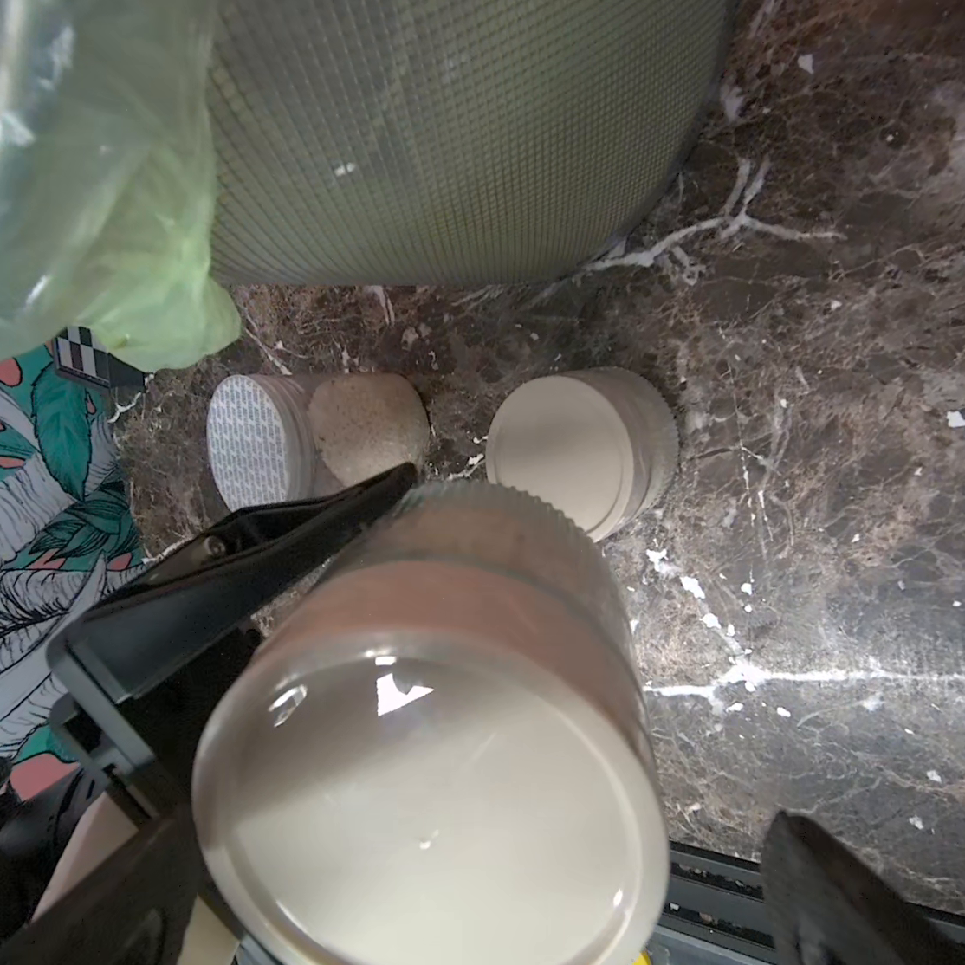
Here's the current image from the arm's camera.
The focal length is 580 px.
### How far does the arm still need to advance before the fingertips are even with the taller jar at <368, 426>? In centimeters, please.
29.0 centimeters

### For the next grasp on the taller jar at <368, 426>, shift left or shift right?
left

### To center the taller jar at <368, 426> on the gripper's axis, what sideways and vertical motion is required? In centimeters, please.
left: 7.0 centimeters / down: 3.2 centimeters

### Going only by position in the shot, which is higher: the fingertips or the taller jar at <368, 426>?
the taller jar at <368, 426>

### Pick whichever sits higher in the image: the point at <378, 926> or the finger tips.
the finger tips

